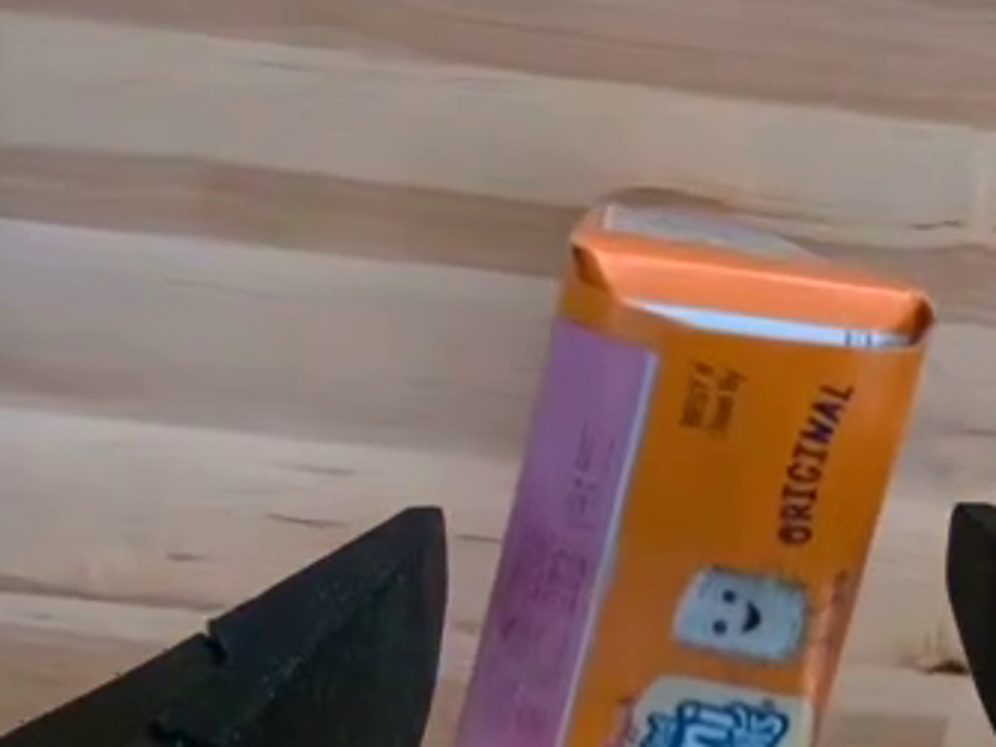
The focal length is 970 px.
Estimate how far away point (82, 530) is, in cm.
23.1
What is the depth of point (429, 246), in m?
0.219
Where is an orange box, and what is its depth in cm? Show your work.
Location: (734, 360)
Opposite edges: (515, 499), (859, 579)
Size in the image = sqrt((859 - 515)^2 + (579 - 499)^2) = 353 px
True size ≈ 3.9 cm
Distance = focal length * true size / size in the image = 970 * 3.9 / 353 = 10.7 cm
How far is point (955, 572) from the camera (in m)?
0.106
